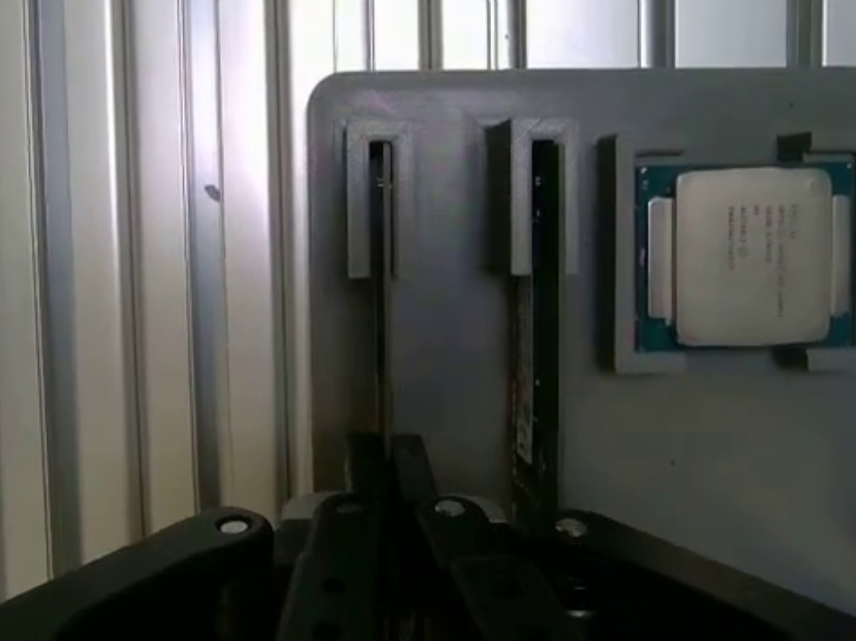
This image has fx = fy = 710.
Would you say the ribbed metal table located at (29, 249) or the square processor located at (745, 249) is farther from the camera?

The ribbed metal table is more distant.

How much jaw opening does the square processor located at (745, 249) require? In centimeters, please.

Somewhere near 5.1 cm.

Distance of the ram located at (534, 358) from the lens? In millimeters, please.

Looks like 160 mm.

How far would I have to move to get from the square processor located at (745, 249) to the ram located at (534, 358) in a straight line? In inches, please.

The distance is about 2.2 in.

